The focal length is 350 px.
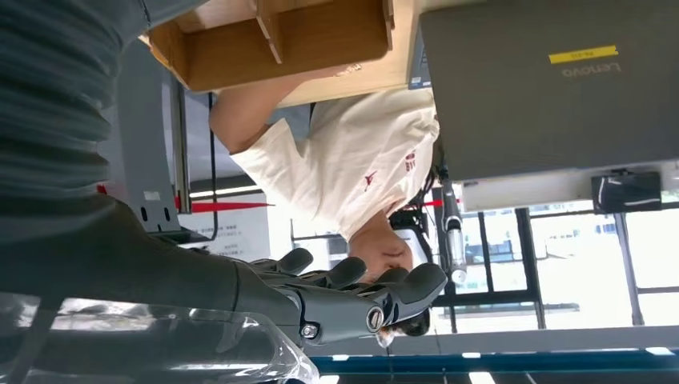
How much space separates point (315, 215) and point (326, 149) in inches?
6.63

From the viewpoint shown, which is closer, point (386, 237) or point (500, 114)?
point (500, 114)

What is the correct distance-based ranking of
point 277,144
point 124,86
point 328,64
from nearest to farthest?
point 328,64 < point 277,144 < point 124,86

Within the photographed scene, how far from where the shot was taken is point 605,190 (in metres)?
2.612

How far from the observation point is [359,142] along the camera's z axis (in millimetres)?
853

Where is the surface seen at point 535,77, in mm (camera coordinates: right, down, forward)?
(231, -140, 401)

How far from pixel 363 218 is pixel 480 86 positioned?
1.842ft

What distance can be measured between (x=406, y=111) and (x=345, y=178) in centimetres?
24.8

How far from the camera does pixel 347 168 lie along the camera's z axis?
852mm

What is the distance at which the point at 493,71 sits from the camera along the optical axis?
0.413m

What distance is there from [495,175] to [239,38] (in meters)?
0.296

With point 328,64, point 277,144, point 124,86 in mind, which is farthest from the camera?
point 124,86

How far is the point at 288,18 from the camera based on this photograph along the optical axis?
32.4 centimetres

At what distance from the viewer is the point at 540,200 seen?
8.915ft

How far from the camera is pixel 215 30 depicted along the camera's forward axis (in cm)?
33.6

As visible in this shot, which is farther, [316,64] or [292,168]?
[292,168]

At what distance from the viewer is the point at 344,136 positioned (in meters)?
0.848

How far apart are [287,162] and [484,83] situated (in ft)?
1.553

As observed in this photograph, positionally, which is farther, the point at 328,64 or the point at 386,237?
the point at 386,237

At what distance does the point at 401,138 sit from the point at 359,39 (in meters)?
0.635

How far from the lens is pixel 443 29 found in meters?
0.452

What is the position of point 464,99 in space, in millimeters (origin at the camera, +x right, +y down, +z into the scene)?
(149, -114, 406)

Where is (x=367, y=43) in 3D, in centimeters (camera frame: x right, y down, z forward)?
(2.5, -13.6, 30.6)
